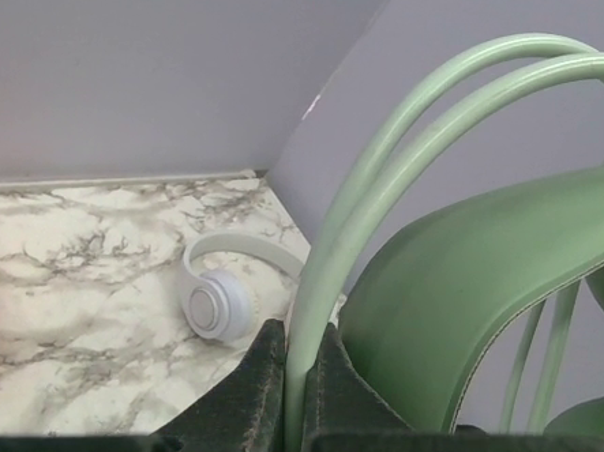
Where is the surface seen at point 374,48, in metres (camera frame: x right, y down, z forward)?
(0.102, -0.247, 0.833)

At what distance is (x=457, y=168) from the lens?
0.769m

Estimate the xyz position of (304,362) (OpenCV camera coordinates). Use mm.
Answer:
(1, 26, 110)

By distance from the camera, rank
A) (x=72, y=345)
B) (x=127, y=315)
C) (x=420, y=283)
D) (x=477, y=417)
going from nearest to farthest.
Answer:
(x=420, y=283) → (x=72, y=345) → (x=127, y=315) → (x=477, y=417)

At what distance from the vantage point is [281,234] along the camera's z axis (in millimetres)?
890

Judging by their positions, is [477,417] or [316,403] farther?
[477,417]

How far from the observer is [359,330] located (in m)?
0.133

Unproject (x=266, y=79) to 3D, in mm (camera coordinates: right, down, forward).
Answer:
(-46, -196, 807)

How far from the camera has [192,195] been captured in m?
0.844

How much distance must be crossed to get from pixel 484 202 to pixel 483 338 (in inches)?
1.56

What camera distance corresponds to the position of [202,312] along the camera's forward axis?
65.7 cm

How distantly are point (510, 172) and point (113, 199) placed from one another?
49.5 centimetres

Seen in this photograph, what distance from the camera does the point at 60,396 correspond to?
546 millimetres

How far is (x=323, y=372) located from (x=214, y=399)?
2.1cm

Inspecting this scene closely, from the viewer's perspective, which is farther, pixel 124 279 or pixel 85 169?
pixel 85 169

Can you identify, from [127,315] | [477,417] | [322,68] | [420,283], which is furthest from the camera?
[322,68]

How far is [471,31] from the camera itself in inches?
28.84

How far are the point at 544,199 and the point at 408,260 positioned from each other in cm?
3.7

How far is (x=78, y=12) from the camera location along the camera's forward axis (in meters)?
0.577

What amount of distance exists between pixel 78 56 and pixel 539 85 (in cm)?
58.2

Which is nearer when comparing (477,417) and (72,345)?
(72,345)

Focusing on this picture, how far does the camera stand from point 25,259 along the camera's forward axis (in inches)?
24.67

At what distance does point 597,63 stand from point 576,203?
0.104 ft
